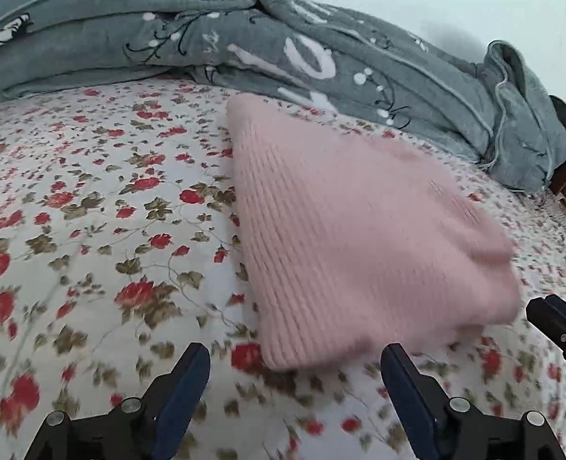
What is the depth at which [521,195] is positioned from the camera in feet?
1.836

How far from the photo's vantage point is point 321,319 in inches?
4.69

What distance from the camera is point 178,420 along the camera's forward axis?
0.069 meters

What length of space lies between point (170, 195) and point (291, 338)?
14.7 cm

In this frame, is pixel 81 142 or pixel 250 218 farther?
pixel 81 142

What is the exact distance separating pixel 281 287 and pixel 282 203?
1.91 inches

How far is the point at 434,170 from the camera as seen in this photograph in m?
0.241

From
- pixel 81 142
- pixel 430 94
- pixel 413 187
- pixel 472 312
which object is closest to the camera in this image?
pixel 472 312

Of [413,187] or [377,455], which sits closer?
[377,455]

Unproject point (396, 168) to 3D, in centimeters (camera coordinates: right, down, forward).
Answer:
(9.5, -5.5, 22.7)

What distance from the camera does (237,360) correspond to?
0.127 m

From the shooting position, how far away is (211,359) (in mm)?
125

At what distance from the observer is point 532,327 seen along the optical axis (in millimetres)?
190

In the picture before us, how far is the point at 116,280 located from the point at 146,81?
15.76 inches

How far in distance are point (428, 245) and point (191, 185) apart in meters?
0.176

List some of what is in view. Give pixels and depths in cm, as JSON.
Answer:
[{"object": "sheet", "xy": [68, 229], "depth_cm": 15.8}]

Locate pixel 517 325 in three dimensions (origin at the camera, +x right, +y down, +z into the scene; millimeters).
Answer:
(216, 79, 187)

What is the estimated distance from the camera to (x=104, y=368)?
10.6 centimetres
